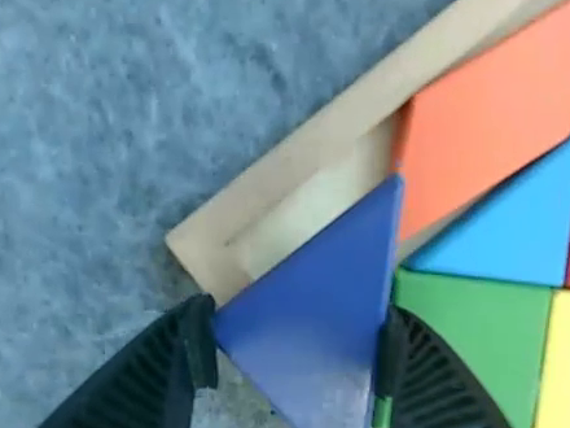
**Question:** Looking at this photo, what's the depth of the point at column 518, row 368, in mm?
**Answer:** Around 127mm

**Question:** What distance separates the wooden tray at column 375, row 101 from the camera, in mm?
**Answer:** Around 122mm

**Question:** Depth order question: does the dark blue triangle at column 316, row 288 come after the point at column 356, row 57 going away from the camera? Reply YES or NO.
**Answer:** NO

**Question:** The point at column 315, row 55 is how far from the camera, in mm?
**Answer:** Around 129mm

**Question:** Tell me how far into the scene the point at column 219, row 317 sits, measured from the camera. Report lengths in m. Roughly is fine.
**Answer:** Around 0.11m

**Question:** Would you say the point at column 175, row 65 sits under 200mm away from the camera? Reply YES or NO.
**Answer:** YES

